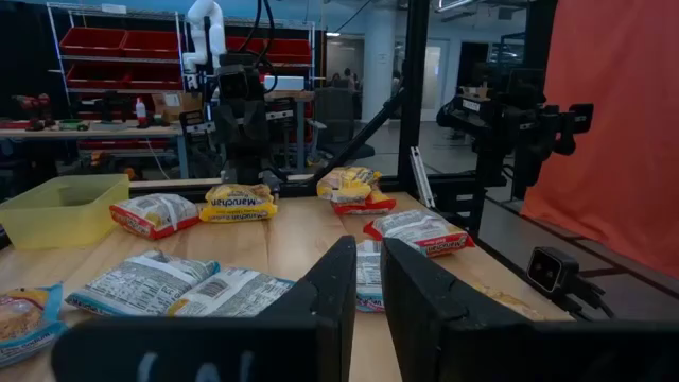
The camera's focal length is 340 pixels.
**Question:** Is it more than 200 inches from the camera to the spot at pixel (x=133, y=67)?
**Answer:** No

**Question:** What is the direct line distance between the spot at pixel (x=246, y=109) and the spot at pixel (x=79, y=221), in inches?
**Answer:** 11.7 inches

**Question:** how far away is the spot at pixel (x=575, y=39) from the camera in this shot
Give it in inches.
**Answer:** 81.5 inches

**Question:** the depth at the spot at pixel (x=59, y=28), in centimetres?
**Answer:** 338.2 centimetres

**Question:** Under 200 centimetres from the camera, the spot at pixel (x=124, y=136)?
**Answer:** No

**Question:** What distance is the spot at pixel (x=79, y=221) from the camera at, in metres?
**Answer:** 0.503 metres

